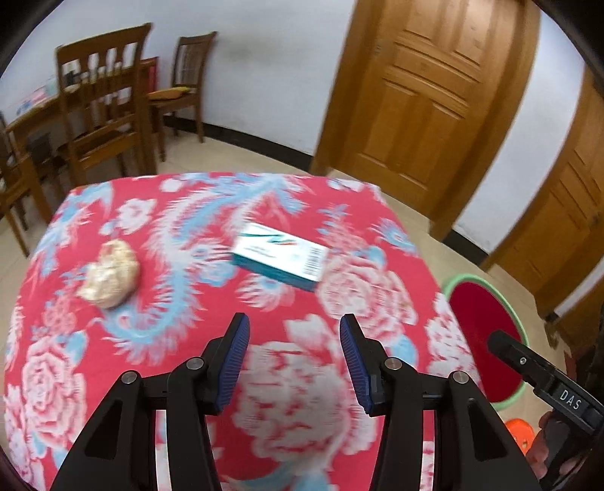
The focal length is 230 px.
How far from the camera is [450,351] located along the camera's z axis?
210mm

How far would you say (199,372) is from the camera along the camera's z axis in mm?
70

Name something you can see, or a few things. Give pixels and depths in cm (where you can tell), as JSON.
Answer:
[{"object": "crumpled beige paper wad", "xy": [110, 274], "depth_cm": 14.8}, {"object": "red flowered tablecloth", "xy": [189, 340], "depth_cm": 17.4}, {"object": "bin", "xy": [487, 332]}]

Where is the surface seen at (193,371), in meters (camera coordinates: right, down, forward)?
(-0.036, 0.039, 0.069)

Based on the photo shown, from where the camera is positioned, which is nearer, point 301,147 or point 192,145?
point 301,147

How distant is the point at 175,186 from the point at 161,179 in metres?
0.038

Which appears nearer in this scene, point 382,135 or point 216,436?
point 216,436

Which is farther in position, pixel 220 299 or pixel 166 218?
pixel 166 218

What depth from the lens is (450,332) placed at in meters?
0.226

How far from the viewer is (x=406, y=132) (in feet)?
3.874

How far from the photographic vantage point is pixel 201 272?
0.726ft

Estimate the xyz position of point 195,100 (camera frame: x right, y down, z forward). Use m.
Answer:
(-0.721, -1.132, 1.268)

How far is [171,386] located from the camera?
0.060 m

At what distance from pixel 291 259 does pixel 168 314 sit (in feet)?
0.428

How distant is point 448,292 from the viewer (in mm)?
296

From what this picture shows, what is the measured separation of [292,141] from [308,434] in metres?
1.549

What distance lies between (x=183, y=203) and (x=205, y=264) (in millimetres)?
112

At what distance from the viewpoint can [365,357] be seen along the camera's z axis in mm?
82
